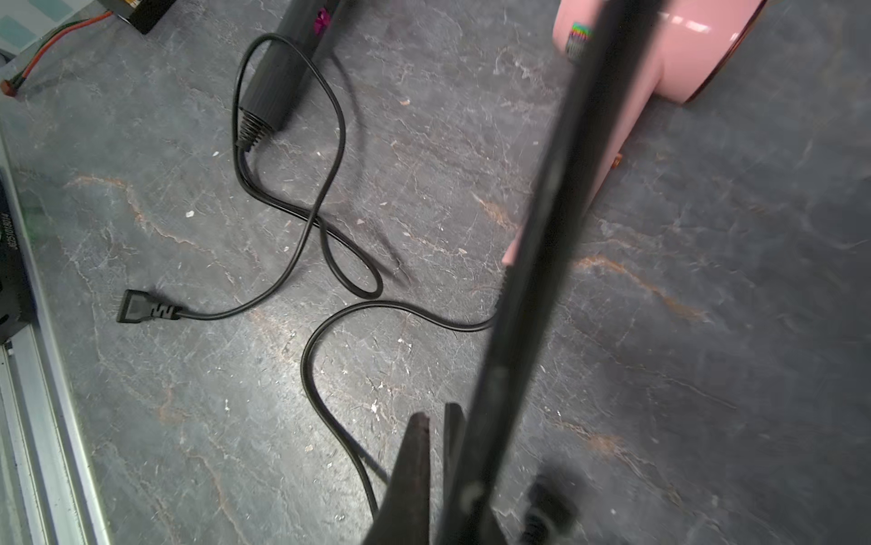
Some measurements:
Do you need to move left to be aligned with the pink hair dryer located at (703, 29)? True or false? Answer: False
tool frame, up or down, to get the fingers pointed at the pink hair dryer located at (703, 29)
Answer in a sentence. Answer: For pointing at the pink hair dryer located at (703, 29), the required vertical shift in the gripper frame is up.
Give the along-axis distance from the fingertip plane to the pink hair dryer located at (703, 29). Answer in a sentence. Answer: Only counting the approach direction, the pink hair dryer located at (703, 29) is forward of the fingertip plane by 6.5 inches.
